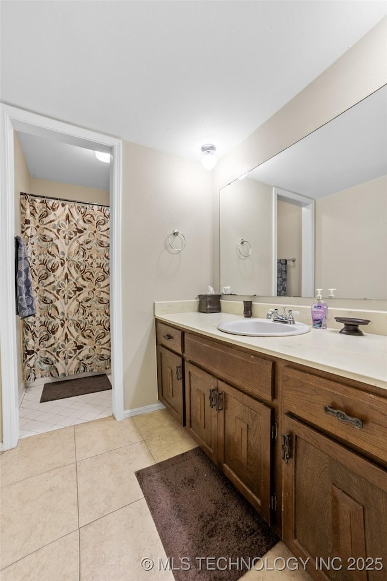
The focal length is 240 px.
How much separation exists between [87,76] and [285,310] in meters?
1.81

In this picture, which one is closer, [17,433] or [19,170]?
[17,433]

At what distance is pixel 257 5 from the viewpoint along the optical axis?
102 centimetres

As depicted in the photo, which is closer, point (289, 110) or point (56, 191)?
point (289, 110)

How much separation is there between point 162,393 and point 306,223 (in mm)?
1646

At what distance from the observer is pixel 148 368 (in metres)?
2.04

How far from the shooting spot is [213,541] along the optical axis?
0.98 metres

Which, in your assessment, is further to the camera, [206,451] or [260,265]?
[260,265]

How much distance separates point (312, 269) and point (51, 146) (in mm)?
2496

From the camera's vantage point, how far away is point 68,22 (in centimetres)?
108

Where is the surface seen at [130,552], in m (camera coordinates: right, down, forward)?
(-0.25, 1.04, 0.94)

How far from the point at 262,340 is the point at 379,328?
1.92 feet

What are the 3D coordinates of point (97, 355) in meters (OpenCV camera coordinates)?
(-1.16, 0.79, 2.89)

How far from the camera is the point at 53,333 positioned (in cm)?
266

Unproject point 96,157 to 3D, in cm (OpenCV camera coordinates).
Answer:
(-98, -134, 241)

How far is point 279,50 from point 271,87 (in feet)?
0.72

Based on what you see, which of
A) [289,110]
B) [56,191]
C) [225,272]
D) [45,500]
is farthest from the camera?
[56,191]

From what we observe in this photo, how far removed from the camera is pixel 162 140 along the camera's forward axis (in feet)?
6.33

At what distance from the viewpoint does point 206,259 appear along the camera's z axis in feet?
7.59

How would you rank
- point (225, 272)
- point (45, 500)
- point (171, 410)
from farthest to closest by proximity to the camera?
1. point (225, 272)
2. point (171, 410)
3. point (45, 500)

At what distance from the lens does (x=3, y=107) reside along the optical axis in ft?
4.98

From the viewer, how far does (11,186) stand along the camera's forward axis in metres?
1.59

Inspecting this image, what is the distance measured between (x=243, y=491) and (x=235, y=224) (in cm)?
176
